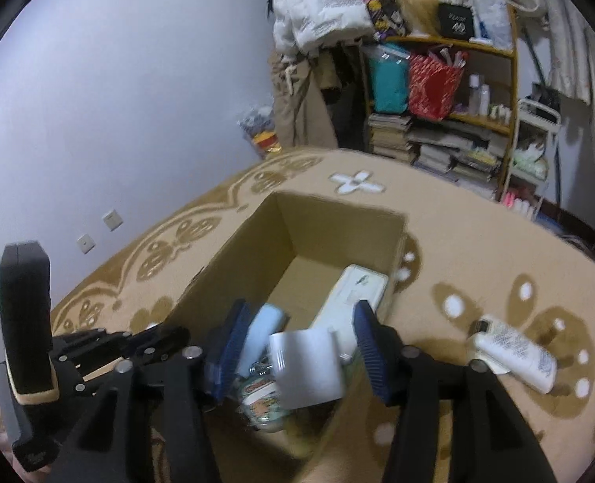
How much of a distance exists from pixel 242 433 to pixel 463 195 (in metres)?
0.485

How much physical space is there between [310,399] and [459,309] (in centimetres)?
19.4

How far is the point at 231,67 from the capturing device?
1.011 metres

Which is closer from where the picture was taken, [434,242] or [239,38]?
[434,242]

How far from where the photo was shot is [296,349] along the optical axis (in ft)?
0.566

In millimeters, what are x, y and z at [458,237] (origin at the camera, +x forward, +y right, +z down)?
(297, 233, -6)

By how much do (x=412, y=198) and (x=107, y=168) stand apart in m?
1.241

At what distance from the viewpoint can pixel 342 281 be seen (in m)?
0.257

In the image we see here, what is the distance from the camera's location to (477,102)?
67.4 cm

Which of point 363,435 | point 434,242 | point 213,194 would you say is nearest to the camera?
point 363,435

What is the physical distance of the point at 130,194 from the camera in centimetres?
99.3

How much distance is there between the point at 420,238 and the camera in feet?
1.014

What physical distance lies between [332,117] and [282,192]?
3.546 feet

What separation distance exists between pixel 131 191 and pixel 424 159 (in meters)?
1.424

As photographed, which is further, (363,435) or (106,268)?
(106,268)

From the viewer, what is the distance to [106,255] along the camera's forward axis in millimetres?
1001

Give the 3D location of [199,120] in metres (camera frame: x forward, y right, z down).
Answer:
(1.062, -0.502, -0.620)

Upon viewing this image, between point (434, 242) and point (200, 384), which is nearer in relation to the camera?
point (200, 384)

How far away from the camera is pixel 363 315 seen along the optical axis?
10.0 cm

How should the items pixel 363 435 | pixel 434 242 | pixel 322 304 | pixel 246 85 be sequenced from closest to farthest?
pixel 363 435 → pixel 322 304 → pixel 434 242 → pixel 246 85

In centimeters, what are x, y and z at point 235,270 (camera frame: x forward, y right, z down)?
(23.1, -6.0, 2.9)

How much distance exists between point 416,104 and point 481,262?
78.0cm

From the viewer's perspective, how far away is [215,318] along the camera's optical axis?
21.6cm
